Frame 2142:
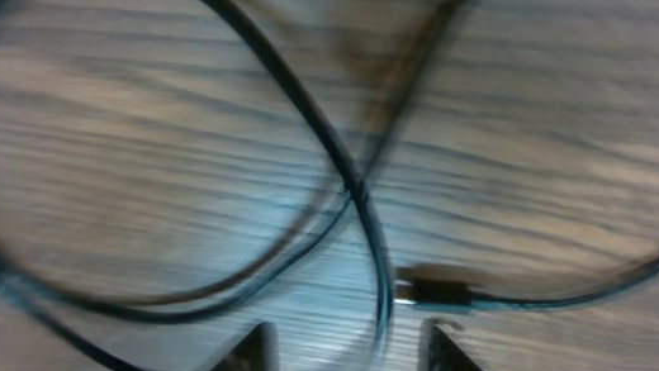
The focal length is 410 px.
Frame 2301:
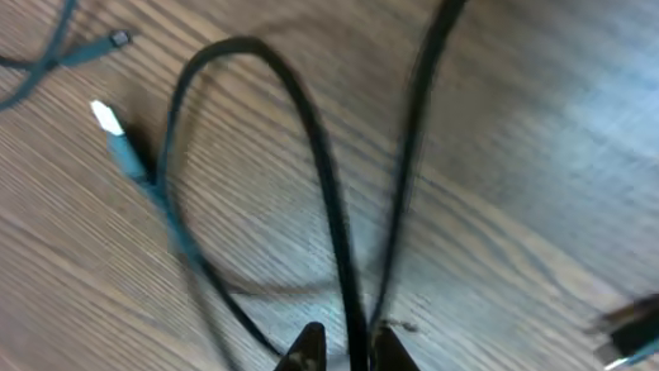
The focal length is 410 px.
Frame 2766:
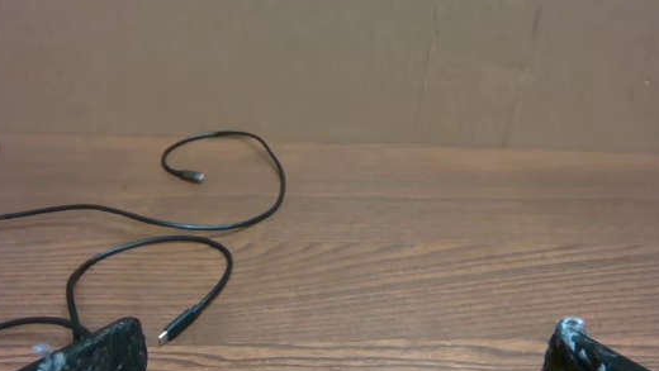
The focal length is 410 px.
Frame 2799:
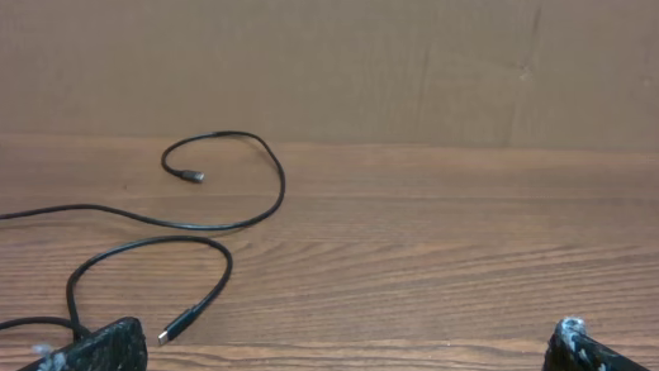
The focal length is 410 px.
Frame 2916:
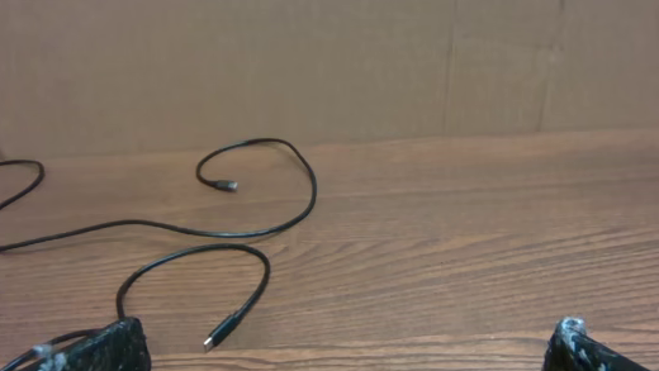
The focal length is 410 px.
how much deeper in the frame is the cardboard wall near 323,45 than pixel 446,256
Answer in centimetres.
19.2
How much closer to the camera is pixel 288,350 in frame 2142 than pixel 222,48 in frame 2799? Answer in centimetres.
38.5
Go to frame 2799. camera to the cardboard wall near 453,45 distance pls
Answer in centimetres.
56.9
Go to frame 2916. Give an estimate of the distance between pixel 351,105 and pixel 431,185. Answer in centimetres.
18.4
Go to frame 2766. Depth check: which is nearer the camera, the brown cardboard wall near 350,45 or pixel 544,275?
pixel 544,275
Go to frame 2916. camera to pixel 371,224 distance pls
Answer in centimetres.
42.6
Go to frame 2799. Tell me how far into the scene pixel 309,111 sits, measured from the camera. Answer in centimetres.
60.8
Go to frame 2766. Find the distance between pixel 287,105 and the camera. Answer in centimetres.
60.2
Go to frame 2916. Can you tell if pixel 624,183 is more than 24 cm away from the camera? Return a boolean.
True
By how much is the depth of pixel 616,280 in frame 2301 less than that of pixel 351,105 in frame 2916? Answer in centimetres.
45.8
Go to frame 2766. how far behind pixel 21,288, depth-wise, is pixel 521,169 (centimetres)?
23.2
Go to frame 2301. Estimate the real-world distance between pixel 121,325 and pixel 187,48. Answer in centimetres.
17.0
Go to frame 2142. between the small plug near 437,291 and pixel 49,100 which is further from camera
small plug near 437,291
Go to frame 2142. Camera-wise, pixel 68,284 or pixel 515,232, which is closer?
pixel 515,232
